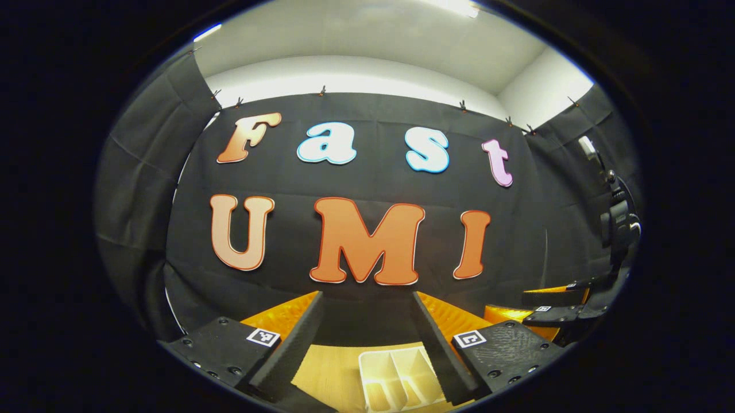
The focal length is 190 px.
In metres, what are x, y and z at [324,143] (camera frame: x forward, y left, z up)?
(0.674, 0.168, 0.304)

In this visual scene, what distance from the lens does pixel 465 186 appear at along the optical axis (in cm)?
68.9

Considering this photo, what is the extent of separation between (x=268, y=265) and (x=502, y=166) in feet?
3.736

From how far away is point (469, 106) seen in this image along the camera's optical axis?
1053mm

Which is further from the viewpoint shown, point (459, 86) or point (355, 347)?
point (459, 86)

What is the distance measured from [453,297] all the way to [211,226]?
1073 millimetres

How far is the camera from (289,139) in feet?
2.201

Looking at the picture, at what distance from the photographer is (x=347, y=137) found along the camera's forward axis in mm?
690

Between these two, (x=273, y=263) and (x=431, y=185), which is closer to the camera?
(x=273, y=263)

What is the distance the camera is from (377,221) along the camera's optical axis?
623 mm

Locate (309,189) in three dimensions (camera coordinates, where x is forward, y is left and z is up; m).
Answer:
(0.623, 0.202, 0.083)

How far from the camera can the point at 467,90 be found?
112.4 centimetres

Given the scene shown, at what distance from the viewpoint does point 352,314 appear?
22.11 inches

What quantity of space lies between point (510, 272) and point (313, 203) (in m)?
0.911

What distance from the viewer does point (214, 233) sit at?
22.31 inches

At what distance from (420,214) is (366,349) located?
26.57 inches

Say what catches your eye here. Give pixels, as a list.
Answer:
- white bookshelf (397, 378)
